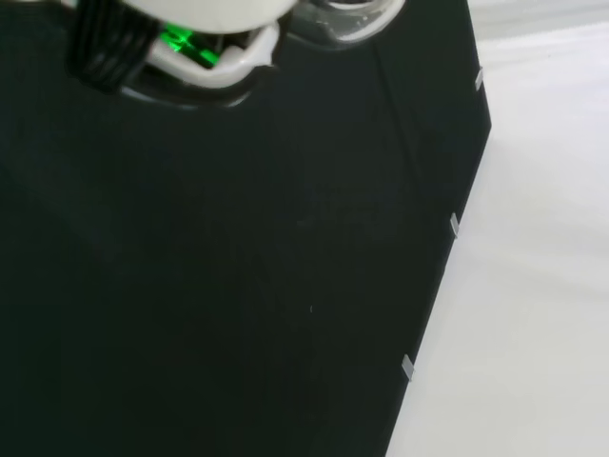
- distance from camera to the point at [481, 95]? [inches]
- I'd estimate 40.6 inches.
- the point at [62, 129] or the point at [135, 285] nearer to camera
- The nearer one is the point at [62, 129].
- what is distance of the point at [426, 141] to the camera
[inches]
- Around 32.6 inches.
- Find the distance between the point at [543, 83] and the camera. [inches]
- It's 42.9 inches away.
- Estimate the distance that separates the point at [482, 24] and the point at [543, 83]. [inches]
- Close to 7.6 inches.
